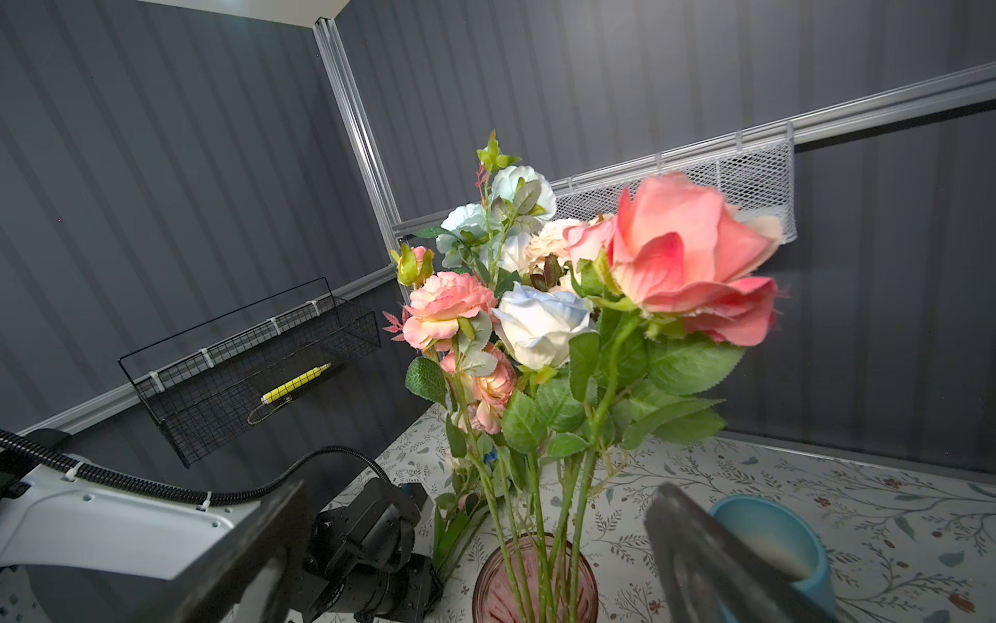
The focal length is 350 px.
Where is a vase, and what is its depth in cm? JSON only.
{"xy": [499, 600], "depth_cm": 29.0}
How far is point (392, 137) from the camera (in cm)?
84.0
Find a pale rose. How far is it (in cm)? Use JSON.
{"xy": [451, 297], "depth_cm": 24.6}
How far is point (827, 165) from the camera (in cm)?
43.3
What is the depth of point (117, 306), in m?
0.58
